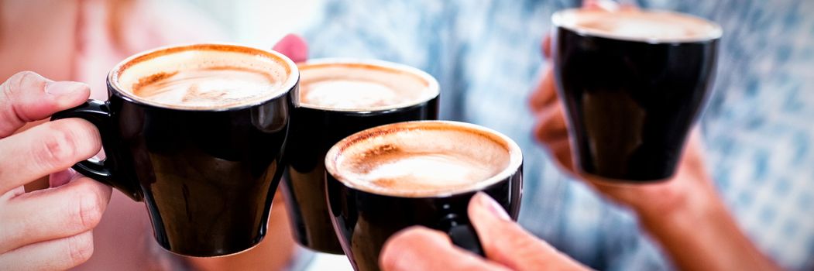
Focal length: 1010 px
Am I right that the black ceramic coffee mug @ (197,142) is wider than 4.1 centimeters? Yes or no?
Yes.
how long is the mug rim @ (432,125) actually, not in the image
8.6 centimeters.
